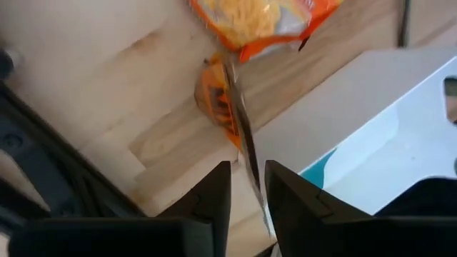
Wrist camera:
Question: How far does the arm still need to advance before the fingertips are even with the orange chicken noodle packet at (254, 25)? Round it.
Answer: 3 in

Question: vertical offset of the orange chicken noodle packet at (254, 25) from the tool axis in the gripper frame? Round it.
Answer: up by 3 in

